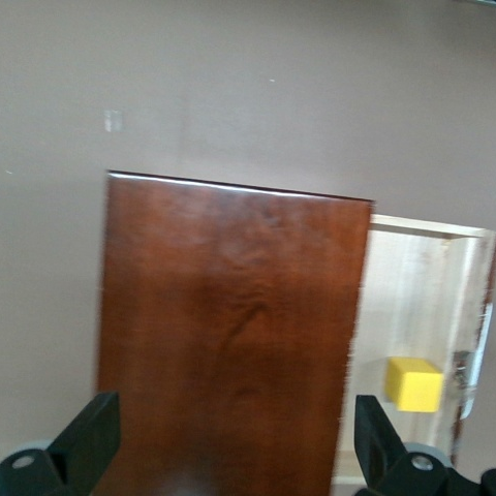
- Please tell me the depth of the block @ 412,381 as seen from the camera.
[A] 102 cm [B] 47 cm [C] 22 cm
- B
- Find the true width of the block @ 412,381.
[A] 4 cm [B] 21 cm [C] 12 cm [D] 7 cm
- D
